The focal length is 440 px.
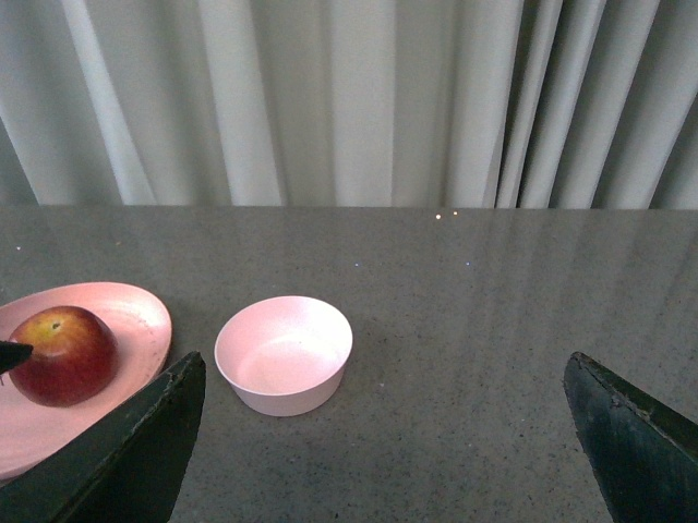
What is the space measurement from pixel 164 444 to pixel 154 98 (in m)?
0.675

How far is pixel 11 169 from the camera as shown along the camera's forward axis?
729 millimetres

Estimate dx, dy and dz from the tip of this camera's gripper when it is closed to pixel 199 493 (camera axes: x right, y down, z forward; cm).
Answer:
(-11.8, 14.4, 21.6)

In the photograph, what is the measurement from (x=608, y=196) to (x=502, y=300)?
0.354 m

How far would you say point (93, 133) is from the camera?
0.693 metres

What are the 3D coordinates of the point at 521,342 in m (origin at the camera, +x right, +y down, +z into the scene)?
(0.178, 0.078, 0.447)

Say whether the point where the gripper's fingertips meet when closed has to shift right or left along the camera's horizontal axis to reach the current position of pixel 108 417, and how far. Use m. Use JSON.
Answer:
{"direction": "left", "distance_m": 0.050}

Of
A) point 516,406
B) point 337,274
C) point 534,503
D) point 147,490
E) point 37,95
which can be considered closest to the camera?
point 147,490

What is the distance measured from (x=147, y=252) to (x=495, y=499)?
0.523 m

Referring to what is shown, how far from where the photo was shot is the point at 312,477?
1.069 ft

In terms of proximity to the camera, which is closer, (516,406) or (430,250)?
(516,406)

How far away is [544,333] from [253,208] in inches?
19.36

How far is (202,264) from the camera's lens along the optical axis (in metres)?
0.581

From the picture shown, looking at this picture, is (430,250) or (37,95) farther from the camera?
(37,95)

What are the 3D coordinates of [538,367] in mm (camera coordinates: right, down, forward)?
(182, 98, 418)

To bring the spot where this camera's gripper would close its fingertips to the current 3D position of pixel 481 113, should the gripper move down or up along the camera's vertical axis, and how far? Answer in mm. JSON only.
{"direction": "up", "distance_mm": 235}

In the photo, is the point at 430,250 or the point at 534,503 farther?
the point at 430,250

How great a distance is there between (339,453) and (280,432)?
0.175 feet

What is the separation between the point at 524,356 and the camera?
0.430 m

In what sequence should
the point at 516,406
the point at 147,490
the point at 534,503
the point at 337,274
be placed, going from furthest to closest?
the point at 337,274 → the point at 516,406 → the point at 534,503 → the point at 147,490

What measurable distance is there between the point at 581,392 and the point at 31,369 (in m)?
0.403

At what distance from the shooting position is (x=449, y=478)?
32.4 cm

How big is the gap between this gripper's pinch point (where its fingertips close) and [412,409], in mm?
299

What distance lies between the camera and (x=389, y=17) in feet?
1.802

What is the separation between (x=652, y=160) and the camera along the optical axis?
635mm

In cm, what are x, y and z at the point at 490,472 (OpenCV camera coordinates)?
(10.7, 15.7, 32.8)

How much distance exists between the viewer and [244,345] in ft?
1.378
